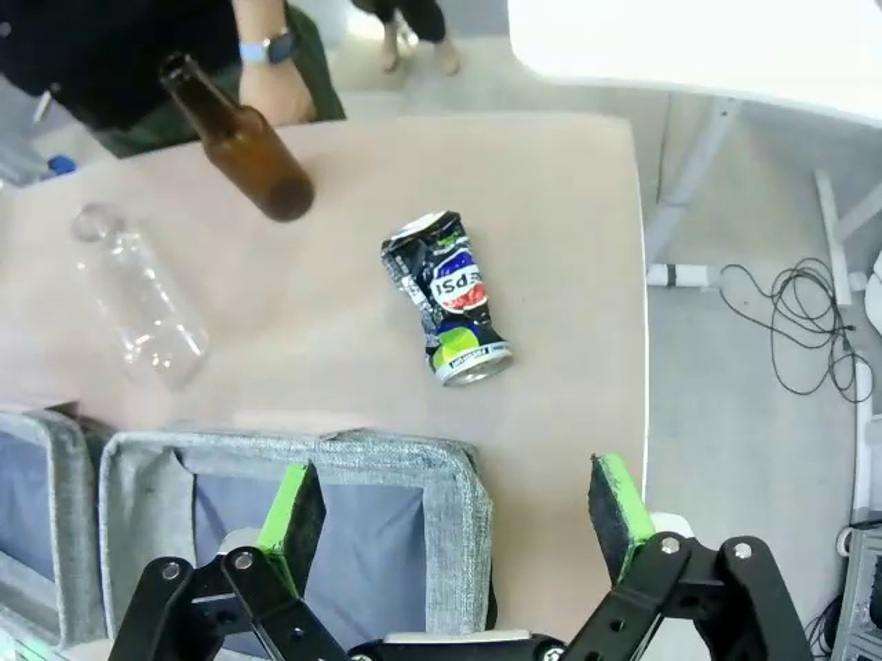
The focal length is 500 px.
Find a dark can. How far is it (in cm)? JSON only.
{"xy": [449, 298], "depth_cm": 35.0}
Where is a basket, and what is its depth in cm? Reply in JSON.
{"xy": [346, 445], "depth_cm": 29.5}
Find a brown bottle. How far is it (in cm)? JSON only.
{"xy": [245, 142], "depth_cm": 32.9}
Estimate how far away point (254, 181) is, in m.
0.36
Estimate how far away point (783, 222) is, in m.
1.20
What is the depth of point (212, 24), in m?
0.45
